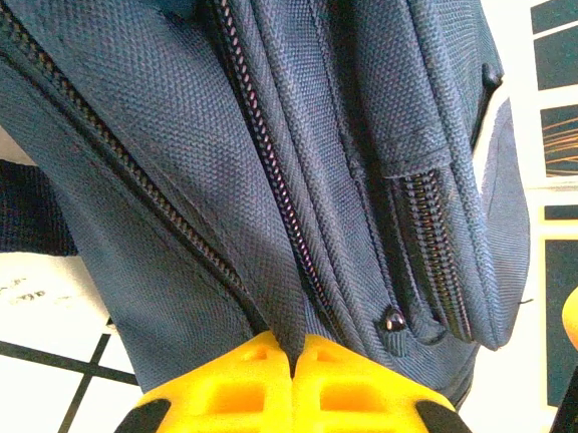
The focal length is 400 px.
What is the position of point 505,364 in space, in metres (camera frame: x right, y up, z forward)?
(0.387, -0.265, 0.708)

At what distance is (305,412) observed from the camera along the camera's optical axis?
61 mm

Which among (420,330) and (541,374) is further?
(541,374)

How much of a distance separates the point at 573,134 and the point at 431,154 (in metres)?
0.765

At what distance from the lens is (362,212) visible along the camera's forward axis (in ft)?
0.335

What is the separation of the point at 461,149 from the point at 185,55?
0.205 ft

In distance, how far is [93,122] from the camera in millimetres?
71

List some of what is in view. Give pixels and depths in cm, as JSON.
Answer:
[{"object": "student bag", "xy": [168, 119], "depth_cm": 6.9}]

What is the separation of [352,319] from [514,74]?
650mm

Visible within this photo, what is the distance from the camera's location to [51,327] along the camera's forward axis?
0.433ft

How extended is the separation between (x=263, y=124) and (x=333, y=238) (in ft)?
0.095

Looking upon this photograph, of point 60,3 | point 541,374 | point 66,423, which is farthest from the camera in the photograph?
point 541,374

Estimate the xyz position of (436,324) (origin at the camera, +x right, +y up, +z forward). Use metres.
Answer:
(0.043, -0.032, 0.117)

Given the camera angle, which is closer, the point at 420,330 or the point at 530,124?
the point at 420,330

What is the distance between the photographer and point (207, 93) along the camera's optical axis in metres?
0.072

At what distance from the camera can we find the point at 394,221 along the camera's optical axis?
0.102m

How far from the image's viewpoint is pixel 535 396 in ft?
2.185

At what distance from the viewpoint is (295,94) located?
78 mm
